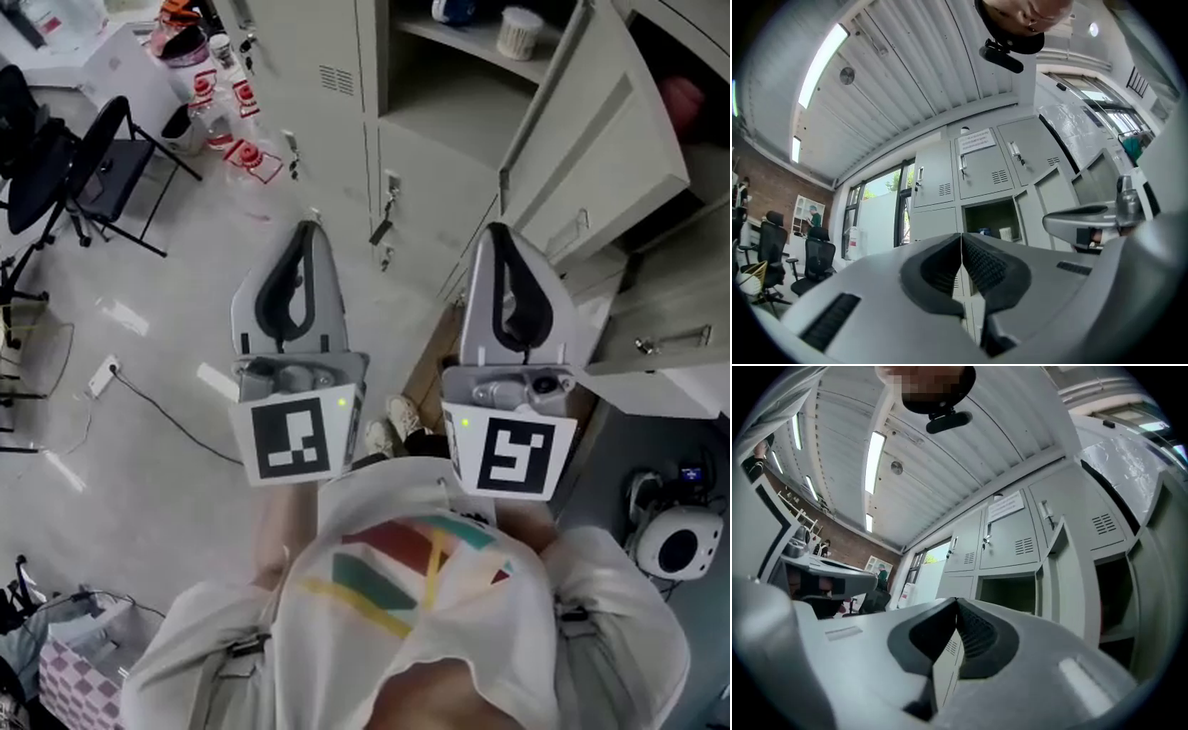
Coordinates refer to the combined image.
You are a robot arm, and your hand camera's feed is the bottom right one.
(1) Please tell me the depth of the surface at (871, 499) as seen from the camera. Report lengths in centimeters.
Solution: 214.9
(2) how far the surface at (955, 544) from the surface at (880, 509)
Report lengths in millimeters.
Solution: 2892
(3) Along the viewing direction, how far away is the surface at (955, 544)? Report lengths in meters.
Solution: 0.746
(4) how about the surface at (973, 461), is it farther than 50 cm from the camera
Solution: yep
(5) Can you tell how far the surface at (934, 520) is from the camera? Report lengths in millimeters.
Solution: 2568
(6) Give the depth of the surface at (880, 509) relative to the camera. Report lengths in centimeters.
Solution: 247.7
